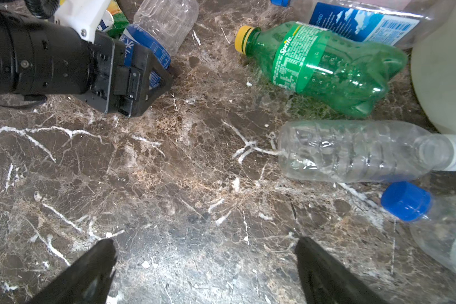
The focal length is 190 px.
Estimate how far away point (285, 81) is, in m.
0.202
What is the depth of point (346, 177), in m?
0.172
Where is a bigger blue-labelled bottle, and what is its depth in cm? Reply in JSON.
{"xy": [367, 9], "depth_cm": 18.5}
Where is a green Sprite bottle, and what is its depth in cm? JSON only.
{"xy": [324, 67], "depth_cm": 17.4}
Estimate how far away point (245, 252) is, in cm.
21.5
